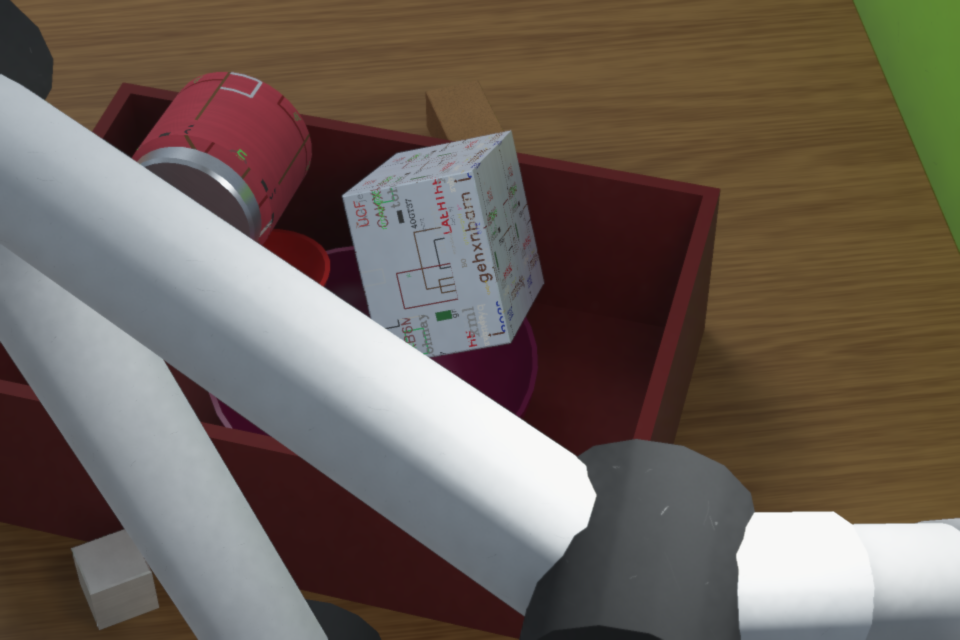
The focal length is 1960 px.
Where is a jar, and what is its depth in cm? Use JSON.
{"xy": [231, 150], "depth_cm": 110.0}
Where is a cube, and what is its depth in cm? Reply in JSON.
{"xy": [115, 579], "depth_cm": 106.6}
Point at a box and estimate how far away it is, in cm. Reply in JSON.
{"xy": [447, 245], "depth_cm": 102.5}
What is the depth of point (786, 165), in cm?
135.0
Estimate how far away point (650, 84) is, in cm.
141.1
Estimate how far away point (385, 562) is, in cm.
106.2
